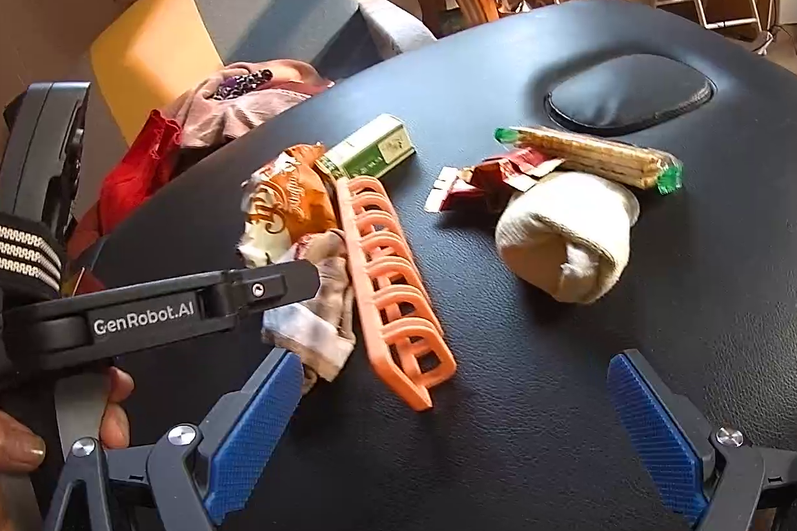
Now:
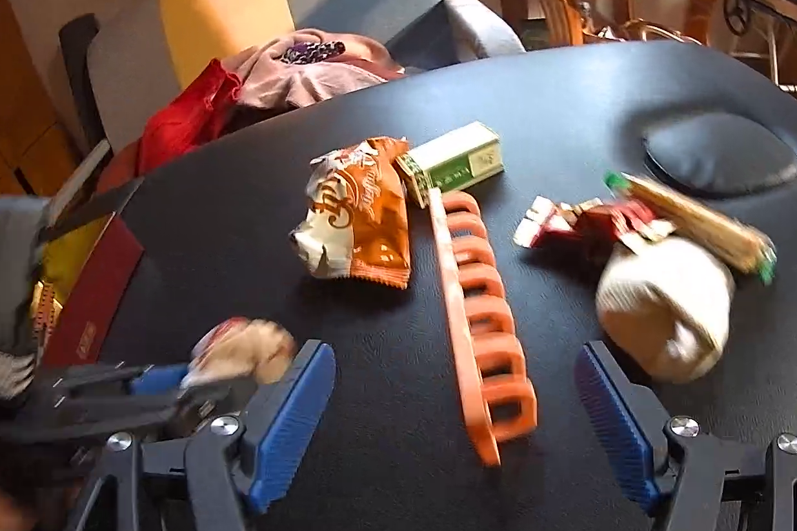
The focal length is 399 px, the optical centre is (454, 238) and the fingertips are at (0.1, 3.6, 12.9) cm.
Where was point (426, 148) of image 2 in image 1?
[340, 147]
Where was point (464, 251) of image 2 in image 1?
[368, 224]
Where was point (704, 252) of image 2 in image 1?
[598, 179]
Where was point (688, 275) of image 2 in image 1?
[577, 201]
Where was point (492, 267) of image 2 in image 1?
[395, 233]
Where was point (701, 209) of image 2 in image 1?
[590, 140]
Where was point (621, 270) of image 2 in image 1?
[511, 210]
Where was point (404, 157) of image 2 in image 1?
[322, 159]
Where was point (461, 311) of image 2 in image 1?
[365, 275]
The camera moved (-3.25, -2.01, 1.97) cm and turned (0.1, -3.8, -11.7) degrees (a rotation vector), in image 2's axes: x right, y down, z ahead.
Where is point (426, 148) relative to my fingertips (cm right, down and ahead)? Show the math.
In image 1: (340, 147)
Lens distortion: too large to triangulate
Estimated depth ≈ 28.1 cm
Right of the camera ≈ -2.0 cm
Down from the camera ≈ -6.5 cm
From the fingertips = (right, down, depth) - fingertips = (-2.0, -6.5, 28.1) - (0.1, 3.6, 12.9) = (-2.1, -10.1, 15.2) cm
Would the fingertips close on that exact spot? no
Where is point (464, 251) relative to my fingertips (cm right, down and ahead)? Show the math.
In image 1: (368, 224)
Lens distortion: small
With the camera's turn undone = (368, 224) rotated by (-0.1, 3.8, 11.7) degrees = (400, 211)
Parallax in x = 400 - 464 = -64 px
Pixels from centre = 400 - 454 = -54 px
Depth = (focal length * move right - pixels from centre * move ahead) / parallax = (399 * (-3.25) - (-54) * 1.97) / (-64) = (-1296.75 - (-106.38)) / (-64) = -1190.37 / (-64) = 18.6 cm
Right of the camera = (x - centre x) * depth / focal length = (464 - 454) * 18.6 / 399 = 0.5 cm
Down from the camera = (y - centre y) * depth / focal length = (251 - 238) * 18.6 / 399 = 0.6 cm
From the fingertips = (right, down, depth) - fingertips = (0.5, 0.6, 18.6) - (0.1, 3.6, 12.9) = (0.4, -3.0, 5.7) cm
Would the fingertips close on that exact spot? no
